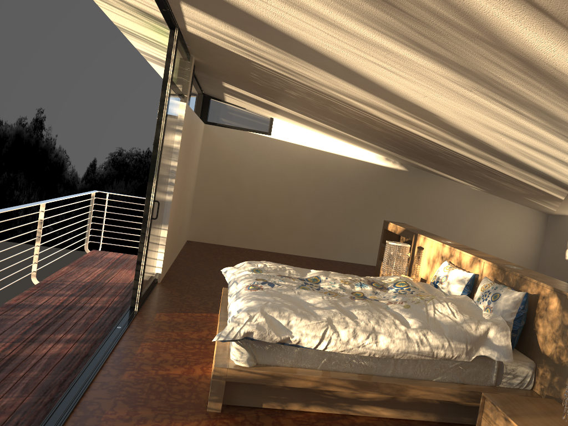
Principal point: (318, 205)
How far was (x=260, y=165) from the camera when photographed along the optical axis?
837cm

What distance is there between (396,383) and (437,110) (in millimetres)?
2201

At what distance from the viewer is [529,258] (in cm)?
935

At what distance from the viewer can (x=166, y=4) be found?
11.6 ft

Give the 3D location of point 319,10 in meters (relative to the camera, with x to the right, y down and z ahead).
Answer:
(0.01, -1.07, 2.69)

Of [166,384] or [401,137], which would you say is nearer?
[166,384]

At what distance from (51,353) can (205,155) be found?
17.4 feet

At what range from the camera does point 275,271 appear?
13.6 feet

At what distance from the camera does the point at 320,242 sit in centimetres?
866

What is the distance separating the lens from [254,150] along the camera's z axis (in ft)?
27.4

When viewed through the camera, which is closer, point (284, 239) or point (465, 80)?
point (465, 80)

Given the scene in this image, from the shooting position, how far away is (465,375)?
317cm

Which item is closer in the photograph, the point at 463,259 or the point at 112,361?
the point at 112,361

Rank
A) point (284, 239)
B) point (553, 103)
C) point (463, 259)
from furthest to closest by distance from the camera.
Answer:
point (284, 239) → point (463, 259) → point (553, 103)

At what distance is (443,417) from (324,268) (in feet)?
15.4

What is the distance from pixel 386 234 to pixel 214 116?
11.7 feet

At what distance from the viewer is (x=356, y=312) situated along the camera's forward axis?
3.24 meters

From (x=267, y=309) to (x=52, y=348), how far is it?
153 cm

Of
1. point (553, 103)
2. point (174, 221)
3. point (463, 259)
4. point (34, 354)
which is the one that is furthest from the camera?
point (174, 221)

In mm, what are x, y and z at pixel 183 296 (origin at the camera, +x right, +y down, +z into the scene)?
(-1375, 928, 5010)

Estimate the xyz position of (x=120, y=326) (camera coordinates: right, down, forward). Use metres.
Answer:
(-1.56, 0.96, 3.88)

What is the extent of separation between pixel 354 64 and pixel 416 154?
12.3ft

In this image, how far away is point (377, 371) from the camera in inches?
121
